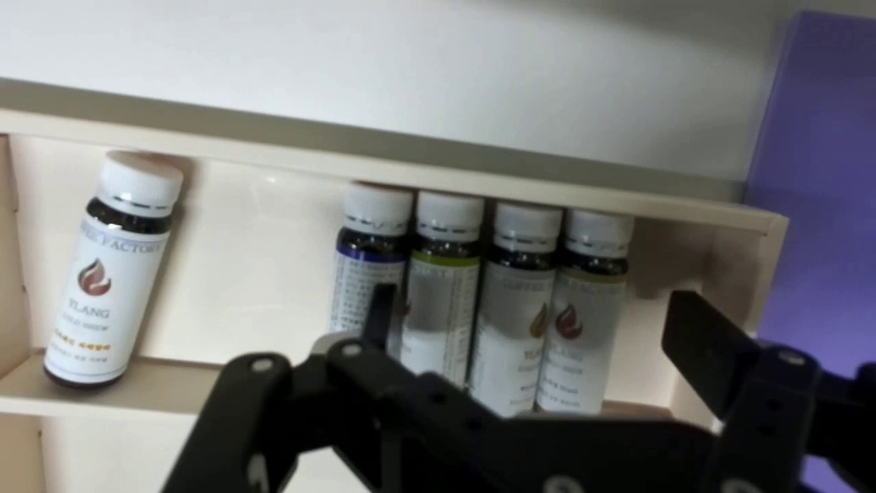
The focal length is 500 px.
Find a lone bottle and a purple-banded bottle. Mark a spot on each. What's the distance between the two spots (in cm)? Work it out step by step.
Lone bottle: at (110, 273), depth: about 16.1 cm
Purple-banded bottle: at (369, 267), depth: about 16.3 cm
Gap in the image plane: about 8.3 cm
Depth gap = 16.3 - 16.1 = 0.2 cm
Straight-line distance = sqrt(gap in the image plane^2 + depth gap^2) = sqrt(8.3^2 + 0.2^2) = 8.3 cm
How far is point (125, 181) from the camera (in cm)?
15.7
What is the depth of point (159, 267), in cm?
18.3
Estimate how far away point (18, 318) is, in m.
0.18
